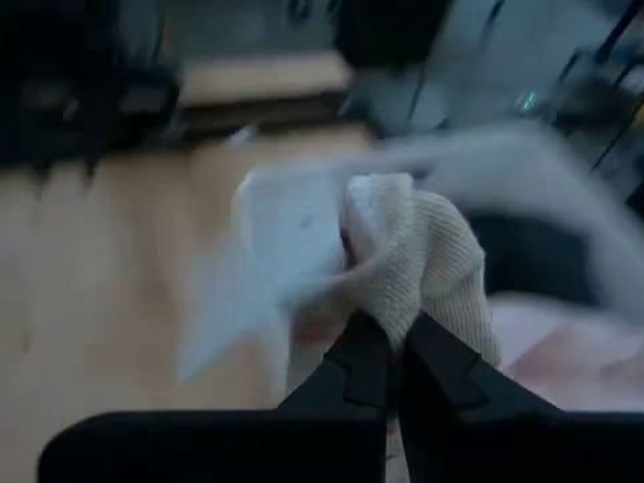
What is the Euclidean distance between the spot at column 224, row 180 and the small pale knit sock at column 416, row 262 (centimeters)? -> 53.7 cm
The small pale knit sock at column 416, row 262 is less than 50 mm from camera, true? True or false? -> false
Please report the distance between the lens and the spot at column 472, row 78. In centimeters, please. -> 239.8 cm
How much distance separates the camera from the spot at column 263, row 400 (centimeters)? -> 43.6 cm
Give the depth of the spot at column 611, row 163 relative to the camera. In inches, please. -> 83.3 in
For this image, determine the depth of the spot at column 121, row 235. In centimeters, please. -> 52.7 cm
